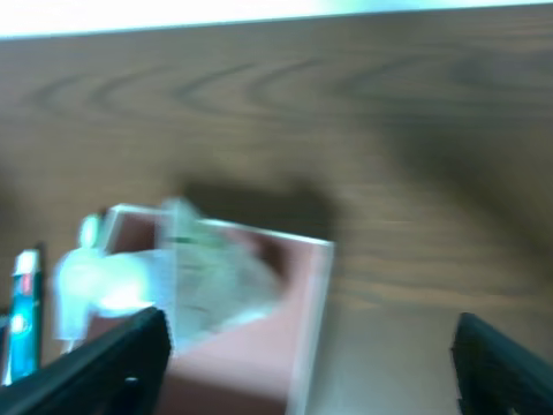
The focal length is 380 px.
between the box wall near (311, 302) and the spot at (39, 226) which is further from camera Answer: the spot at (39, 226)
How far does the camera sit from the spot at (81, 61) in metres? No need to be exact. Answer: 0.52 m
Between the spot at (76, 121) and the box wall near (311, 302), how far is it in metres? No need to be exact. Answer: 0.37 m
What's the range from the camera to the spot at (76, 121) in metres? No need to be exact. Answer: 0.49 m
